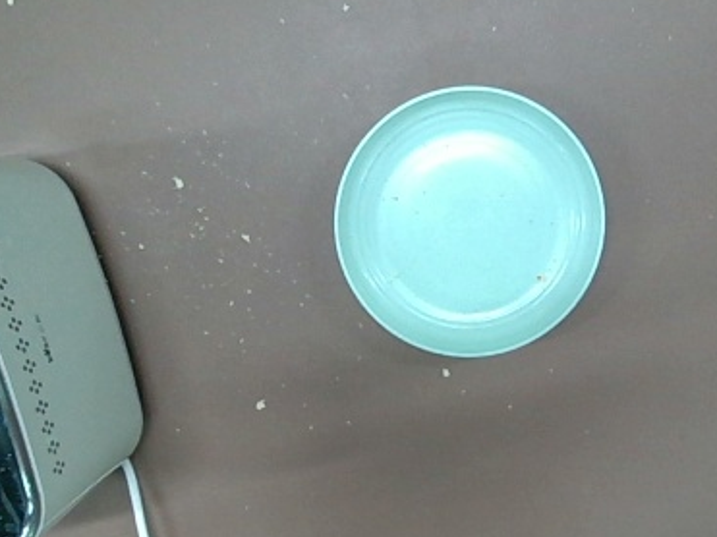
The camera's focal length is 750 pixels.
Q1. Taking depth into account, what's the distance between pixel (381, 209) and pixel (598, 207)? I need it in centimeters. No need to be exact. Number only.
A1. 16

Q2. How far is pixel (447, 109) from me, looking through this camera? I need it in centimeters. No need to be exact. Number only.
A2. 54

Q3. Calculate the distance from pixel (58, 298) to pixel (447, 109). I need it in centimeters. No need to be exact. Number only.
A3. 30

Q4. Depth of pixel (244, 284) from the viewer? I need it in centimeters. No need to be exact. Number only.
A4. 59

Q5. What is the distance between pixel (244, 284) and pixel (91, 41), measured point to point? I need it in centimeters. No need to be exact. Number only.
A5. 21

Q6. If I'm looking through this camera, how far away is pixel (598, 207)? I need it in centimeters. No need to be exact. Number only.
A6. 54

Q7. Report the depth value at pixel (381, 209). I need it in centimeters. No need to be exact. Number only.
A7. 57

